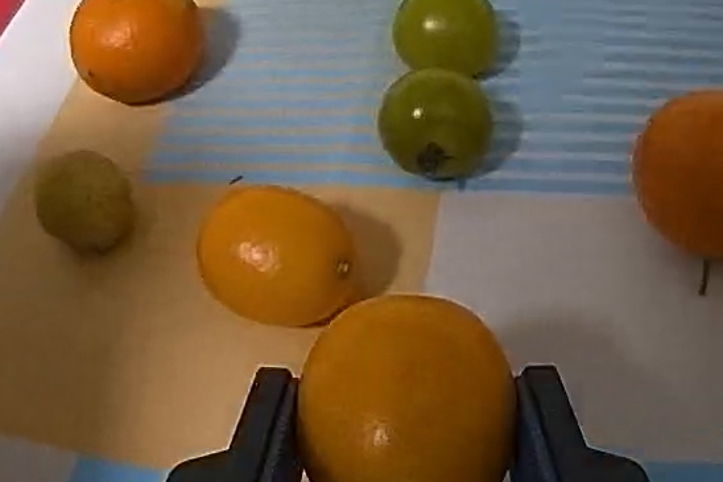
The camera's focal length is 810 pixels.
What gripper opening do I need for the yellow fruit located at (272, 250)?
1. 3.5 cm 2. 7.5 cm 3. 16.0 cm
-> 1.
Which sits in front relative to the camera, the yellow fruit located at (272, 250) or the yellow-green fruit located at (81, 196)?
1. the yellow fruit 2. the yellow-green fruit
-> 1.
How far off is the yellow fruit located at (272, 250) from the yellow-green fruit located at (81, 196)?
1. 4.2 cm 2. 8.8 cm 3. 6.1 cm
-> 3.
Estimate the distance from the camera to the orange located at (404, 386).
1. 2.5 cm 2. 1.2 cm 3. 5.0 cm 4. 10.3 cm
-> 4.
